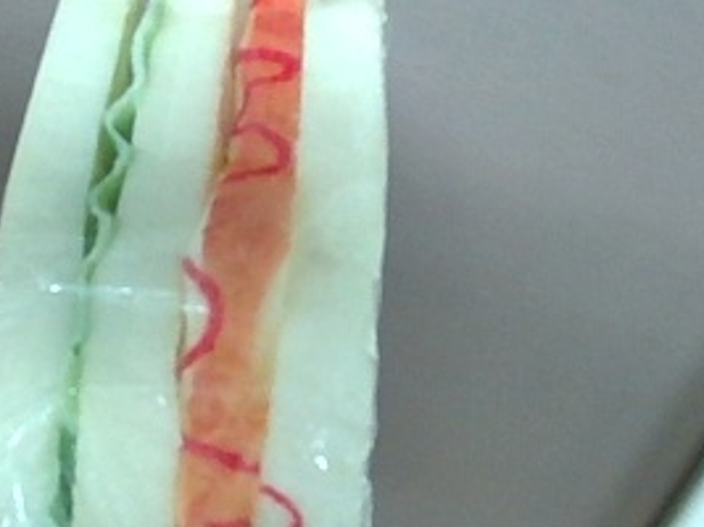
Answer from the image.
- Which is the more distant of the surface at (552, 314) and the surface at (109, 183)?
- The surface at (552, 314).
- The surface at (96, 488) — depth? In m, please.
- 0.108m.
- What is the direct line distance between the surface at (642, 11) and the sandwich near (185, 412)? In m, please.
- 0.221m.
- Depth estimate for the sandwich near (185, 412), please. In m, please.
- 0.112m.
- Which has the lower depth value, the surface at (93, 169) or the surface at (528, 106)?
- The surface at (93, 169).
